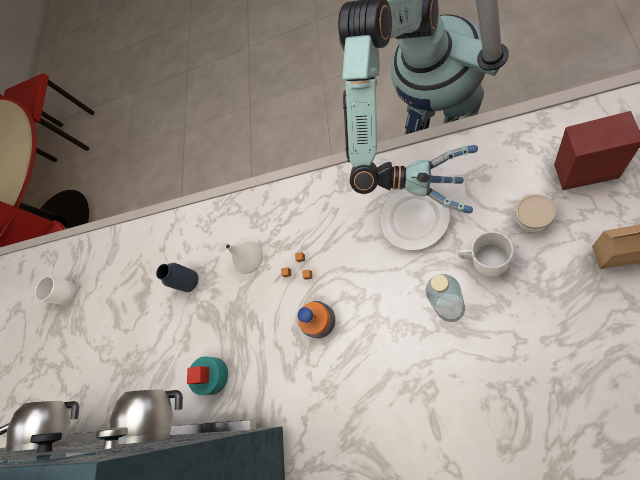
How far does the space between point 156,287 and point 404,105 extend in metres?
1.759

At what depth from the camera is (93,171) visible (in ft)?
10.756

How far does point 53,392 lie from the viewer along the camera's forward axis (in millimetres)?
1466

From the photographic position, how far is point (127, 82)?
3494 mm

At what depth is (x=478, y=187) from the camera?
3.790ft

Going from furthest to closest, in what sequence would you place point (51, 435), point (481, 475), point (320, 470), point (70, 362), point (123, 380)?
point (70, 362)
point (123, 380)
point (320, 470)
point (481, 475)
point (51, 435)

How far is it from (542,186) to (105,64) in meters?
3.901

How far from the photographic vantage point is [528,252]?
3.461 feet

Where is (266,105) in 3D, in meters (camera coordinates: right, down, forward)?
(-0.370, -0.930, 2.840)

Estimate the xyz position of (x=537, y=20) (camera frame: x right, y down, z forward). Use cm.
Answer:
(122.4, -123.6, 231.1)

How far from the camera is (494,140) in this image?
1.182m

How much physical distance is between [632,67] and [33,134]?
3.322 metres

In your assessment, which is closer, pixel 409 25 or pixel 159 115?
pixel 409 25

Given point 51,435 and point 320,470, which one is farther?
point 320,470

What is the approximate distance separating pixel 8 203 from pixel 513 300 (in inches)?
102.91

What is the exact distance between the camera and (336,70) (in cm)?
271.7

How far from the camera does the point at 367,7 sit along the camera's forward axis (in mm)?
881

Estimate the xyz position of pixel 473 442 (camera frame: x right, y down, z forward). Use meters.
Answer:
(0.361, 0.476, 0.966)

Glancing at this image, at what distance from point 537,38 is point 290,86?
1.510 metres

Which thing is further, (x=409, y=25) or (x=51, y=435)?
(x=409, y=25)

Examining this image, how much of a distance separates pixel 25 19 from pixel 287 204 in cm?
453.7

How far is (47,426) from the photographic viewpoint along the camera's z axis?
3.645 ft

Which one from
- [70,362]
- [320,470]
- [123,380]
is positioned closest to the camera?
[320,470]
